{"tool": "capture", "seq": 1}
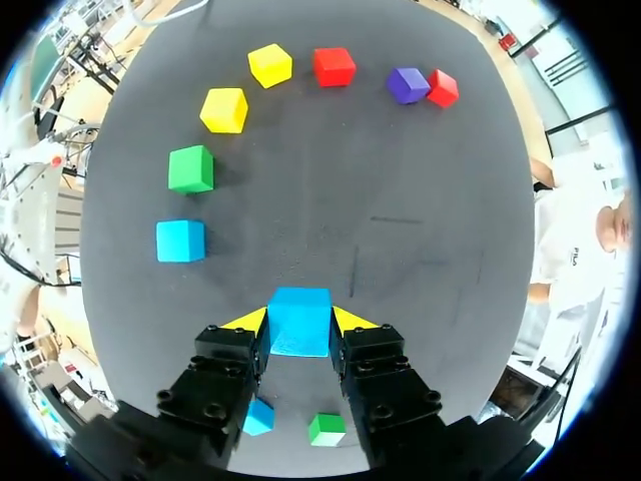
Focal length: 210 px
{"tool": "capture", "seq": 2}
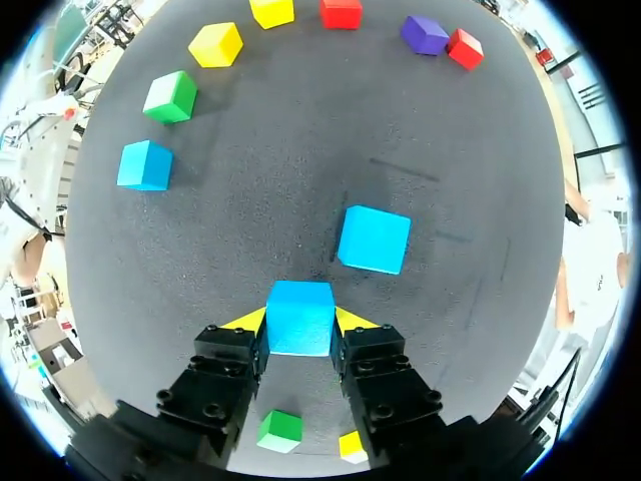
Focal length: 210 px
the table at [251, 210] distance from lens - 0.128 m.
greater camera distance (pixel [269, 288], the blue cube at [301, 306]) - Pixel [269, 288].
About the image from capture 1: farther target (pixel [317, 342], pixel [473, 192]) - Pixel [473, 192].
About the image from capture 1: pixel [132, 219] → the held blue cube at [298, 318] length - 0.190 m.
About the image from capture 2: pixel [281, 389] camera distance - 0.133 m.
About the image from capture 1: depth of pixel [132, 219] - 0.158 m.
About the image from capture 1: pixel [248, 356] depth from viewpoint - 0.062 m.
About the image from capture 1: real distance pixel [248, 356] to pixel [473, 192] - 0.247 m.
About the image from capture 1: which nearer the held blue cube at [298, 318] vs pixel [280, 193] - The held blue cube at [298, 318].
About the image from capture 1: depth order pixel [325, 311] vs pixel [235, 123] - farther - Pixel [235, 123].
